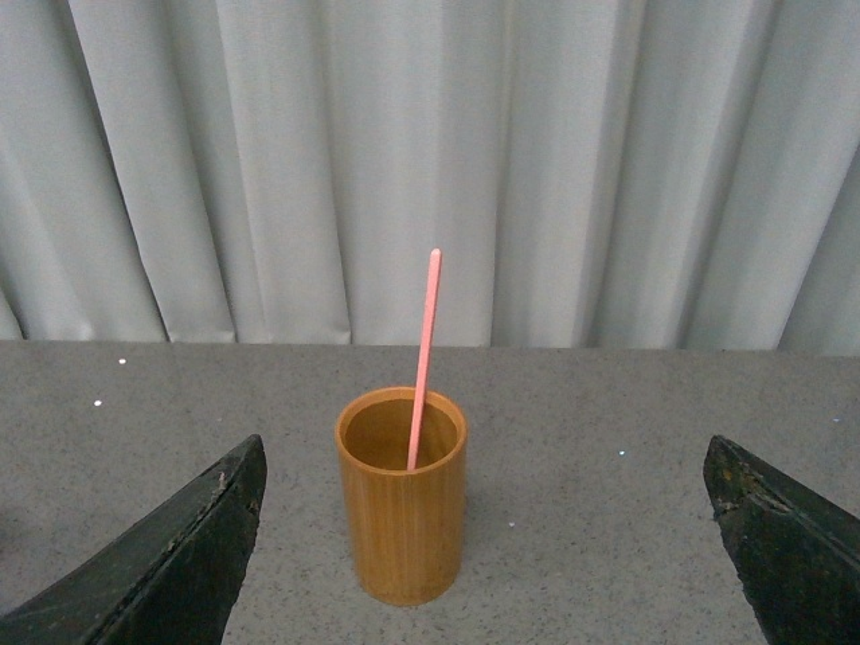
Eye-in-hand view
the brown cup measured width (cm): 7.6
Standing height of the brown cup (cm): 12.9
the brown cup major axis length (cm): 14.9
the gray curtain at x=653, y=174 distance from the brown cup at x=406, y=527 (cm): 47.5
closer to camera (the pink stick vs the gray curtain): pink stick
